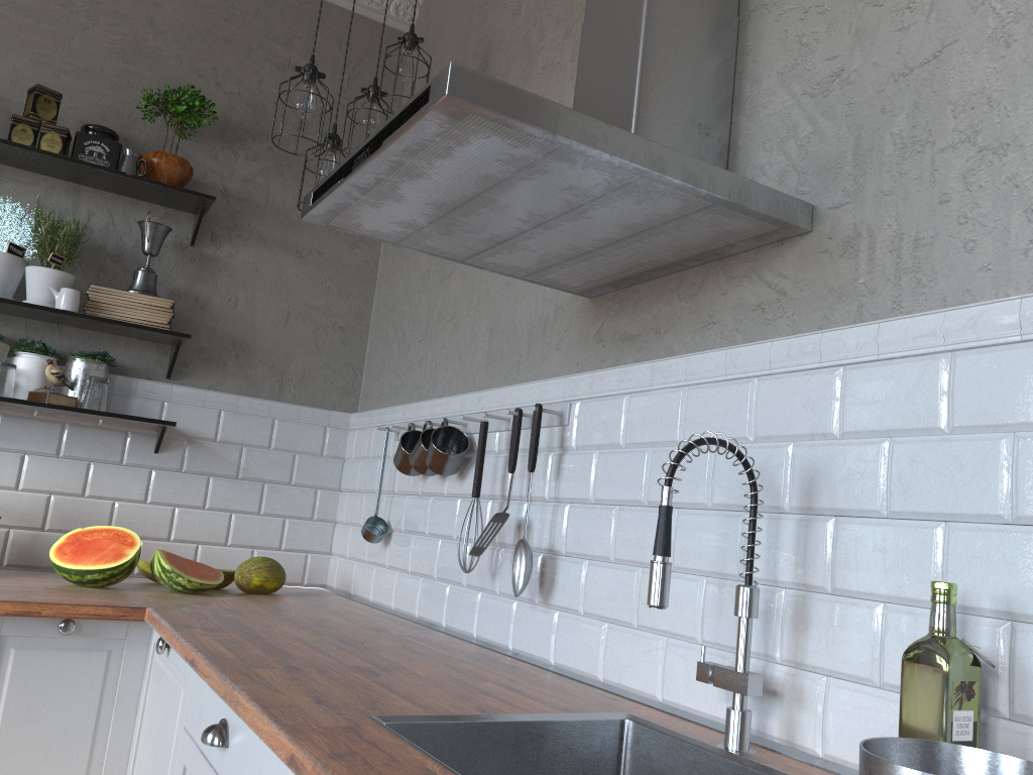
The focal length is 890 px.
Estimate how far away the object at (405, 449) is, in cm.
270.1
